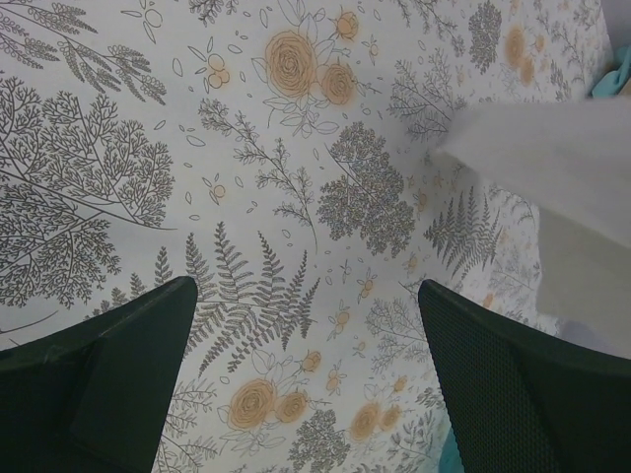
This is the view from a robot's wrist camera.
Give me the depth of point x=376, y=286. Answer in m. About 0.341 meters.
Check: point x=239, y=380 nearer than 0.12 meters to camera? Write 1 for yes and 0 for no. 0
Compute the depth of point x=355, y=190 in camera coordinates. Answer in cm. The depth is 30.0 centimeters.
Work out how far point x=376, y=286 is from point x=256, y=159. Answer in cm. ~16.3 centimeters
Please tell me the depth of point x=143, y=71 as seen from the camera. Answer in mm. It's roughly 192 millimeters from the lens.
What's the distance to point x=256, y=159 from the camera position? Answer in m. The depth is 0.242 meters.
